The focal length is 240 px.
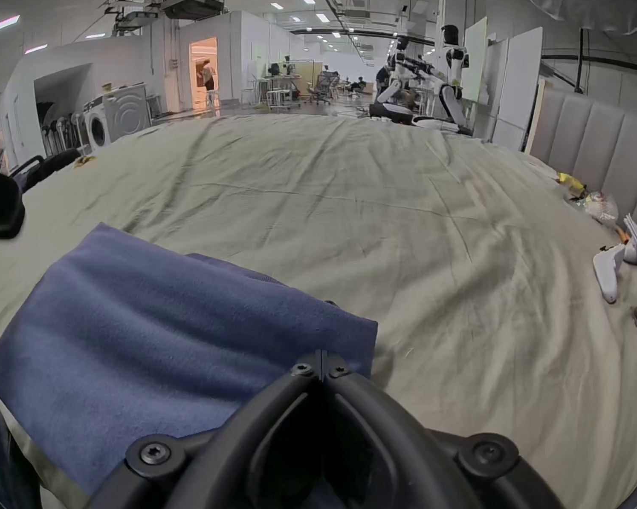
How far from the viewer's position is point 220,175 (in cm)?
34.0

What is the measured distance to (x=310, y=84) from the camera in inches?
215.98

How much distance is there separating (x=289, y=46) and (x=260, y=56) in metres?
0.89

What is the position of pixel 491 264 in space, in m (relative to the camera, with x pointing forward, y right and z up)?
(0.204, 0.174, -0.011)

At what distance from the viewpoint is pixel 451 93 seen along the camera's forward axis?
2.03 metres

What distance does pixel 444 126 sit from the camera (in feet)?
7.30

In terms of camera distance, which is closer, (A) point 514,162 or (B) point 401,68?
(A) point 514,162

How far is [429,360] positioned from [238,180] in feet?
1.04

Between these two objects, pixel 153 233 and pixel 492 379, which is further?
pixel 153 233

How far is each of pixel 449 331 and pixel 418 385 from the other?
0.162 ft

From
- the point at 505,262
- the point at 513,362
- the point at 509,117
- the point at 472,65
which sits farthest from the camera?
the point at 472,65

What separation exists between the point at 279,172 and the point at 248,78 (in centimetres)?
721.4

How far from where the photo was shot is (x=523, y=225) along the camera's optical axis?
0.27 meters

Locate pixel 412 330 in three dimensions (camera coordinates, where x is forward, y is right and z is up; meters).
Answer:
(0.150, 0.063, -0.052)

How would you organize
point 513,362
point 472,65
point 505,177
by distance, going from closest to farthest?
point 513,362
point 505,177
point 472,65

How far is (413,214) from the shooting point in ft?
0.88

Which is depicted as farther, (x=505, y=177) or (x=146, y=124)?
(x=146, y=124)

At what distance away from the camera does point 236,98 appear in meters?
5.62

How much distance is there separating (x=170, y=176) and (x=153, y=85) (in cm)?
792.4

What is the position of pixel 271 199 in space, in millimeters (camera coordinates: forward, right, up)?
(283, -57, 67)

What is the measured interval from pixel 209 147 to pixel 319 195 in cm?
35.5

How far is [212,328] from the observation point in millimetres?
111

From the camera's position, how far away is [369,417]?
6.1cm
